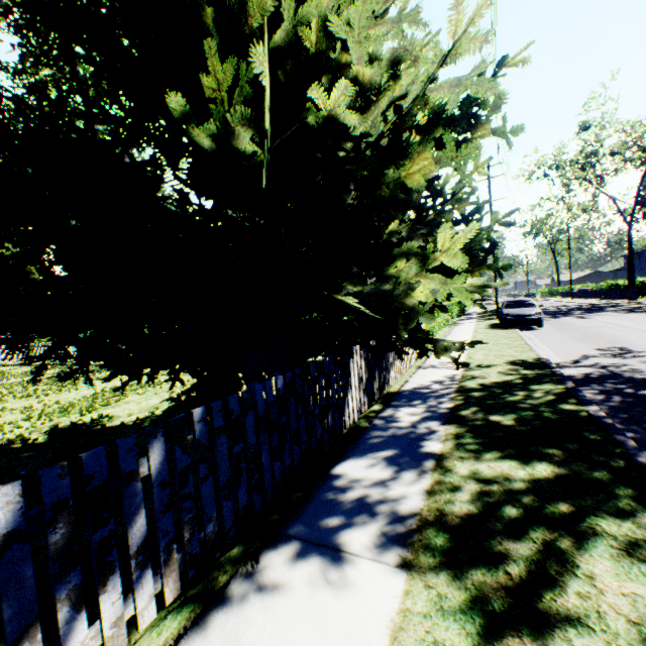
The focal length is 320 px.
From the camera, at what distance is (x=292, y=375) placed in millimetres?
3805

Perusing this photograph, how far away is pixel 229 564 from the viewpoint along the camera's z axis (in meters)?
2.49

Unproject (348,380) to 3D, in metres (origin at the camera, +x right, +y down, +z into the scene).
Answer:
(0.43, 0.94, 5.35)

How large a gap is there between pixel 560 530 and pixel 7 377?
21.6m

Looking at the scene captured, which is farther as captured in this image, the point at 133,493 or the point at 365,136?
the point at 365,136

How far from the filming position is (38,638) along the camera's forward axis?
160 cm

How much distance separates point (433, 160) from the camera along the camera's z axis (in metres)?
2.71

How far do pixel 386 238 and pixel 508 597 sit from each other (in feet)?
12.6

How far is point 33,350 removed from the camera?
22.5m

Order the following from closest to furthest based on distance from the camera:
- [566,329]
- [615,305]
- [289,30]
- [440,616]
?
[440,616] < [289,30] < [566,329] < [615,305]

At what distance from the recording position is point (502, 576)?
2.17 meters

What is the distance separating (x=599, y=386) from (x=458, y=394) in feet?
9.39

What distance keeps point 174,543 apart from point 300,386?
2.00 m

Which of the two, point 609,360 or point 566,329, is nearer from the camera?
point 609,360

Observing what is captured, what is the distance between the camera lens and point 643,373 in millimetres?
7008

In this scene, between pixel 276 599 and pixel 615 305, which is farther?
pixel 615 305

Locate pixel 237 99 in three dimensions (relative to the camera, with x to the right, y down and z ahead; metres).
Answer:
(-0.66, -1.73, 2.49)

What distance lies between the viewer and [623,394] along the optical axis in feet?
19.2

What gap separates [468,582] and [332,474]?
5.85 ft

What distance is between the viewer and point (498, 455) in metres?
3.80

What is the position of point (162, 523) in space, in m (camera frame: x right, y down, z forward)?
(-1.11, 1.38, 2.22)

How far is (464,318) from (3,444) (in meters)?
29.1

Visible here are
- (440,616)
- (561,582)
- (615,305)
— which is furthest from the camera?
(615,305)
